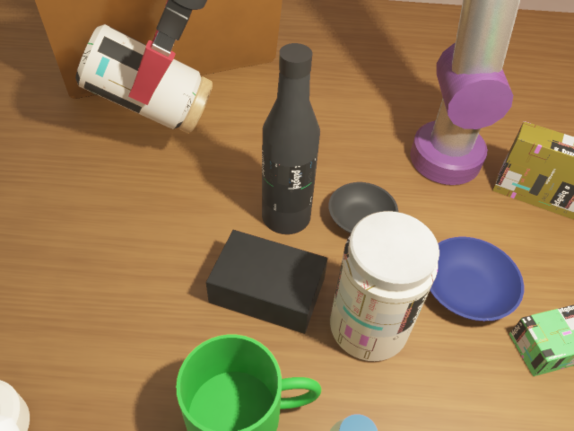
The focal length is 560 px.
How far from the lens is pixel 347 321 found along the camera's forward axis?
0.523 meters

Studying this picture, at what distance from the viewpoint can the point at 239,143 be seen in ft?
2.482

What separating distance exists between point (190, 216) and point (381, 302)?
11.45 inches

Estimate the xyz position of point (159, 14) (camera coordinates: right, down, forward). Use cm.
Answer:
(-16.6, -26.0, 72.3)

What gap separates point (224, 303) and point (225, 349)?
0.281 ft

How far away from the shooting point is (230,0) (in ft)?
2.435

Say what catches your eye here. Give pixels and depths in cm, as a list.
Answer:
- bottle (290,145): 55.1 cm
- mug (236,386): 53.7 cm
- jar (118,75): 60.4 cm
- laptop (198,48): 79.5 cm

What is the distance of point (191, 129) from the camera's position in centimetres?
65.3

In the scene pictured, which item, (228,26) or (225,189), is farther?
(228,26)

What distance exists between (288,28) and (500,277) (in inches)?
21.64

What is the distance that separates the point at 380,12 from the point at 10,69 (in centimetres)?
61.4

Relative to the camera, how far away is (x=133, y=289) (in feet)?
1.987

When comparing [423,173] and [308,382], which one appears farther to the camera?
[423,173]

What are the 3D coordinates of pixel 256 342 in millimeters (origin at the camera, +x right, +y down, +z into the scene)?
(-27, 111, 488)

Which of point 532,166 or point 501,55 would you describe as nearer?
point 501,55

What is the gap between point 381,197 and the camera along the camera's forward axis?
2.243 feet

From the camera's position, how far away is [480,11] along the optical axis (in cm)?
55.5

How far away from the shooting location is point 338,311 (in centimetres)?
53.4
